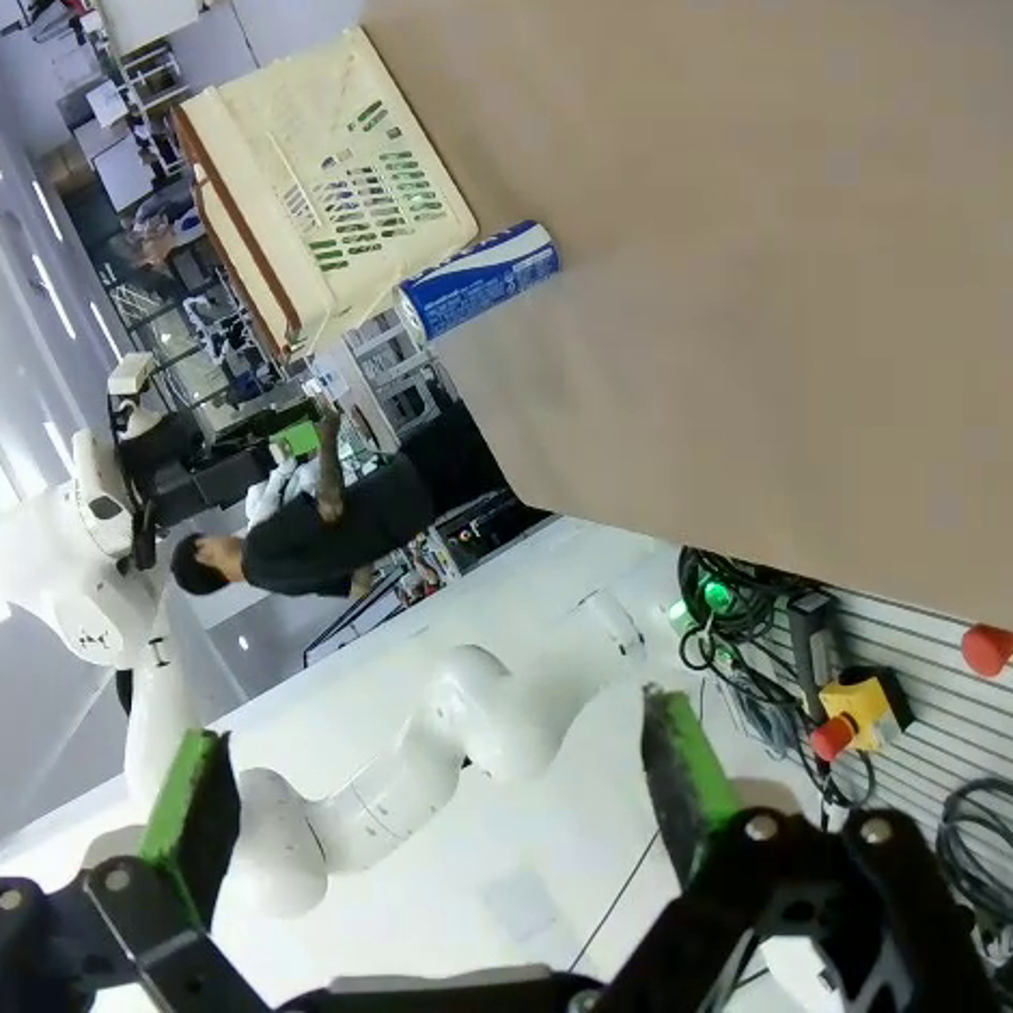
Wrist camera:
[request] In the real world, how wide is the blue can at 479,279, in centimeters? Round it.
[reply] My estimate is 5 cm.
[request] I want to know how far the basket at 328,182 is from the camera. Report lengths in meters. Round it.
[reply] 0.67 m.
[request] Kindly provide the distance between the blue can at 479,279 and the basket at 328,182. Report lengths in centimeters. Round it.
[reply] About 21 cm apart.
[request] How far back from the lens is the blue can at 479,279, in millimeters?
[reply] Around 580 mm.
